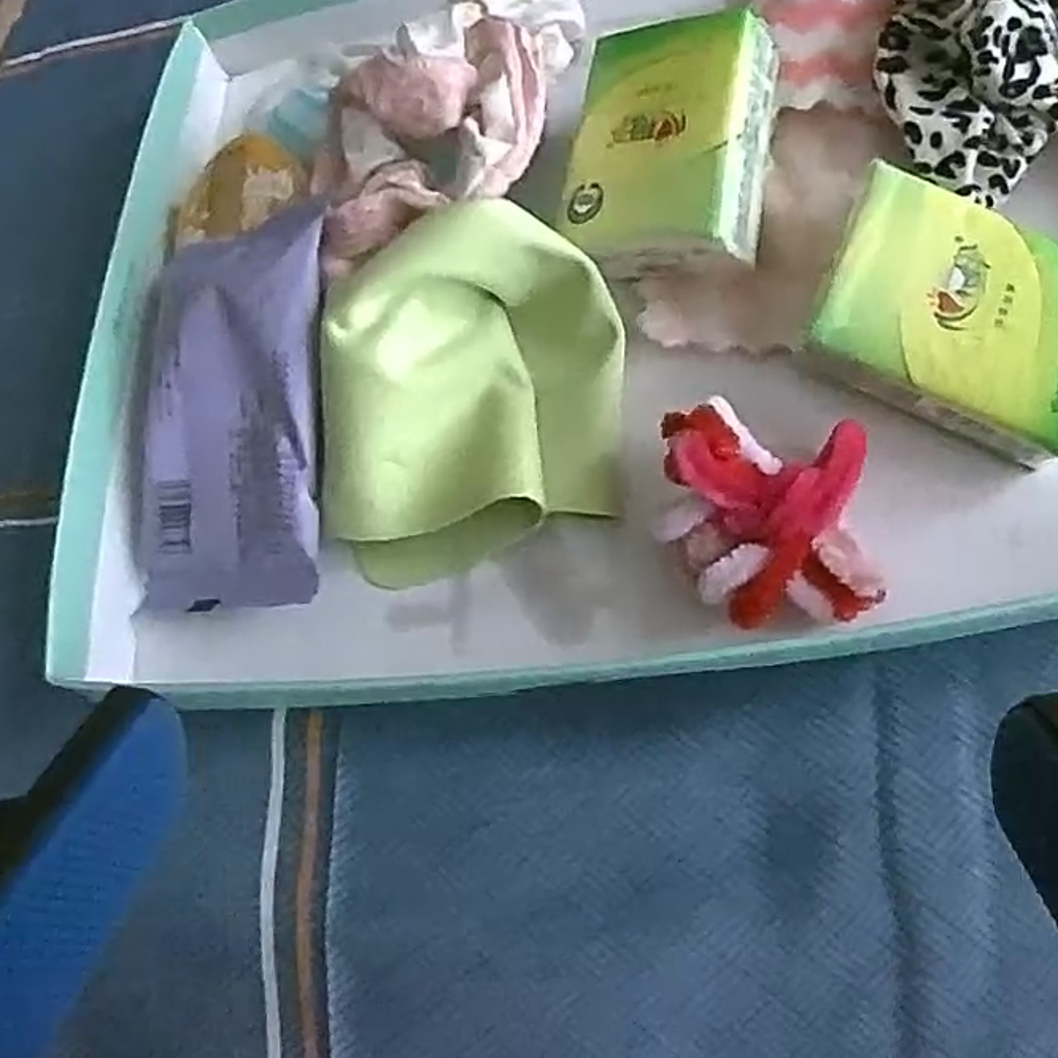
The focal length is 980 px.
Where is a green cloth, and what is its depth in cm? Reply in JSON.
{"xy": [477, 388], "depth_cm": 22.6}
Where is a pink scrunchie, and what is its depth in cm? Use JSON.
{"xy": [453, 110], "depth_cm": 22.1}
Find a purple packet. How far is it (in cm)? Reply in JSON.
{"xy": [231, 412], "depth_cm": 22.9}
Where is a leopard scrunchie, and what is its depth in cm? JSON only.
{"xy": [1001, 38], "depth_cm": 20.1}
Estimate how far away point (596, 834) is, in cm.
18.8
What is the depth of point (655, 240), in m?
0.219
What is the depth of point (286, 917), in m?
0.188
